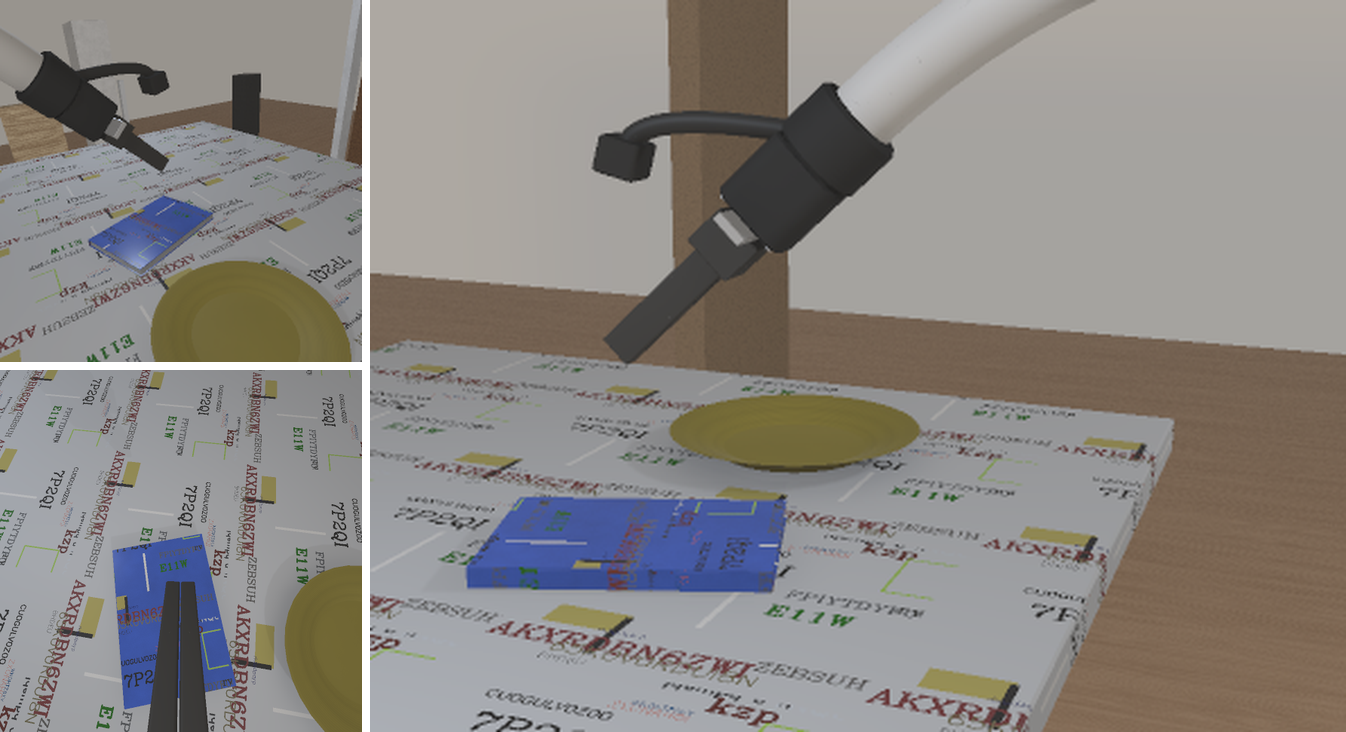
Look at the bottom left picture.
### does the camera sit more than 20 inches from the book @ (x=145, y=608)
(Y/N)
N

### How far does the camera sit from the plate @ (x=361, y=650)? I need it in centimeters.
19.5 centimeters

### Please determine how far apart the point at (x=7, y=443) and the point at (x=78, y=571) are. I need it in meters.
0.288 meters

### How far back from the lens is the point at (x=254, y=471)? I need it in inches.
10.7 inches

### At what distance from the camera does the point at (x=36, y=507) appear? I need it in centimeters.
27.6 centimeters

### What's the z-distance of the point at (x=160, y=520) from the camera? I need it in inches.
10.2 inches

